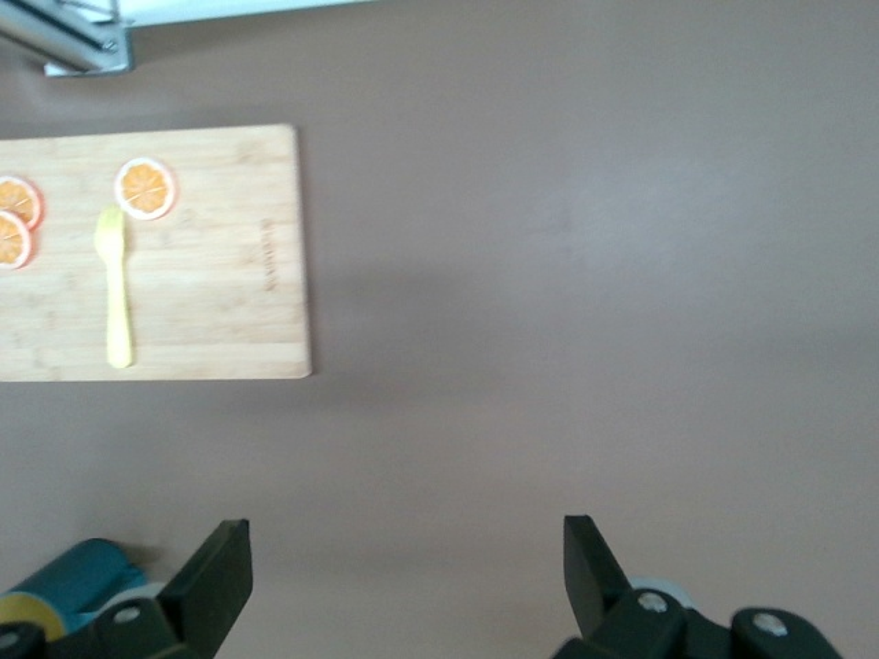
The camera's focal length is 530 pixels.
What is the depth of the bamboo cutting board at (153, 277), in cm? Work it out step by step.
True span ≈ 24.0 cm
Edges: (150, 132), (156, 379)
Span in the image = √((156 - 150)² + (379 - 132)²) = 247 px
Distance = focal length · true span / span in the image = 530 · 24.0 / 247 = 51.5 cm
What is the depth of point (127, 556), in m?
0.58
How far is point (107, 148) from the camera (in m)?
0.50
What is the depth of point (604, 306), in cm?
50.2
